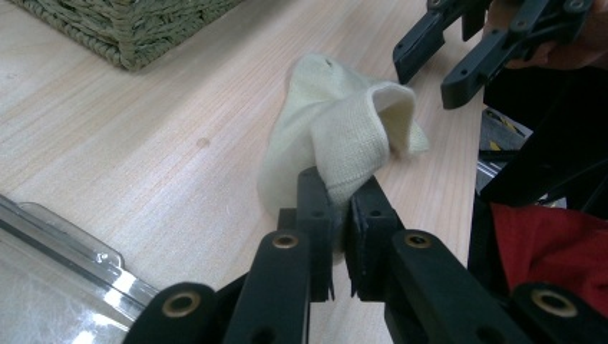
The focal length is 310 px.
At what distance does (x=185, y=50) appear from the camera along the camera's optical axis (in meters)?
0.176

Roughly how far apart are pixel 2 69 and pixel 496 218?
0.345 meters

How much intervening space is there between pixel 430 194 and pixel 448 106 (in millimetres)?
52

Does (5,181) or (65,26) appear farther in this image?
(65,26)

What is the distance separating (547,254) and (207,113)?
0.281 m

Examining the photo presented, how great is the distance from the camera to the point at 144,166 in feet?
0.440

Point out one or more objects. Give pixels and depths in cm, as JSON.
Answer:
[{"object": "pale sock", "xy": [337, 135], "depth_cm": 9.6}, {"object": "bench", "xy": [144, 122], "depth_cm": 14.5}]

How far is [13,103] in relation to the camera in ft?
0.422

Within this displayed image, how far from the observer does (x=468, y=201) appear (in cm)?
19.4

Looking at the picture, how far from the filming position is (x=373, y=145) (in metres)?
0.093

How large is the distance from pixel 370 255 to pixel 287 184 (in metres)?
0.052

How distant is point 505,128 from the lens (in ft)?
4.864

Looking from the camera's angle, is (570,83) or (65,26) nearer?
(65,26)

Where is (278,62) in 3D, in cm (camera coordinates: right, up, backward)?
(-1.7, 7.0, -19.9)

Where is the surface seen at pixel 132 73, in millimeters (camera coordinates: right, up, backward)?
(-87, 50, -156)

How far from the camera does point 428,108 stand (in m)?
0.231

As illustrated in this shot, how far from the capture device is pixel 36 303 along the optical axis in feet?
0.321

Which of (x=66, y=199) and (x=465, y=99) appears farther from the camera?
(x=465, y=99)
